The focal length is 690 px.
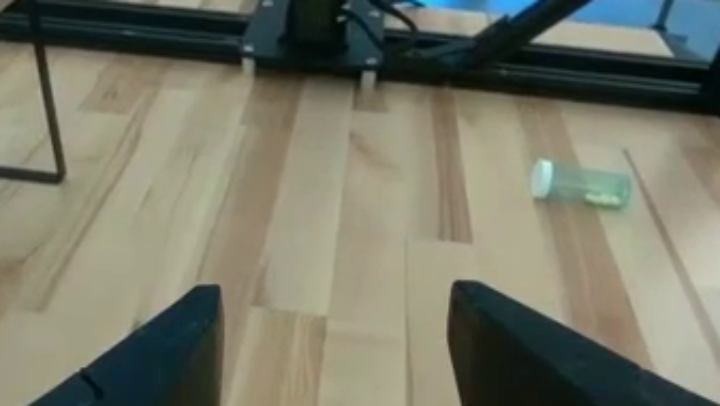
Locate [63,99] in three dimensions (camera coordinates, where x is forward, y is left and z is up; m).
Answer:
(0.545, 0.246, 0.086)

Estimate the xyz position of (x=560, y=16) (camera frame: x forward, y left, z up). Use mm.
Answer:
(600, -165, 156)

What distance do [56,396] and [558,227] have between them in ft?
1.481

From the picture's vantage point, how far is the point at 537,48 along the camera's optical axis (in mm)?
672

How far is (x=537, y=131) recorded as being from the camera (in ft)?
1.935

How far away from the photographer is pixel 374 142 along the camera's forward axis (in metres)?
0.548

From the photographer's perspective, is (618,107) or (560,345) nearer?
(560,345)

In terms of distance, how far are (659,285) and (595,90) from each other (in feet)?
0.793

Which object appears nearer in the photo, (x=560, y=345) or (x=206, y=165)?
(x=560, y=345)

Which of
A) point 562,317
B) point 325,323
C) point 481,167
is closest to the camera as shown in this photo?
point 325,323

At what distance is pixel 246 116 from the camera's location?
55.6cm

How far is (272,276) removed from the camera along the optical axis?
413 millimetres

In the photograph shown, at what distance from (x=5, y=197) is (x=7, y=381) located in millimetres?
157

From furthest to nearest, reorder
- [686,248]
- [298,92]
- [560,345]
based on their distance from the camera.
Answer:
[298,92], [686,248], [560,345]

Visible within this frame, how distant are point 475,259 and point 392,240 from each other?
5.3cm

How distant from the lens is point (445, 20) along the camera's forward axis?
0.758 metres

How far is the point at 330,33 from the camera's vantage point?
0.618m

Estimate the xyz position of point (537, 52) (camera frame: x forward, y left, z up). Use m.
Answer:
(0.666, -0.161, 0.140)

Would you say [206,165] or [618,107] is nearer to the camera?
[206,165]

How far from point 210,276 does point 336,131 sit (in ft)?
0.630

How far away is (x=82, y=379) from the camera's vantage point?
0.228ft

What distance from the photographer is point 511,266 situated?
0.449 m

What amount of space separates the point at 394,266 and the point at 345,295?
0.043 metres
